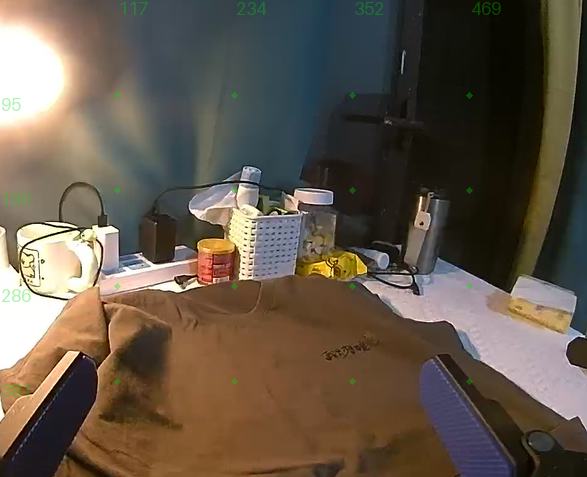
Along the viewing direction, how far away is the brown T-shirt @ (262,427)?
294 millimeters.
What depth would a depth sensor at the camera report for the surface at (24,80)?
342 millimeters.
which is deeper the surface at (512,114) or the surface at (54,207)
The surface at (512,114).
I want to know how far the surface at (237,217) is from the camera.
571 millimeters.
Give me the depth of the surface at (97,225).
525 millimeters.
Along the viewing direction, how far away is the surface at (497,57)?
1033 millimeters.
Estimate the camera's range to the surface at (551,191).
872 millimeters.
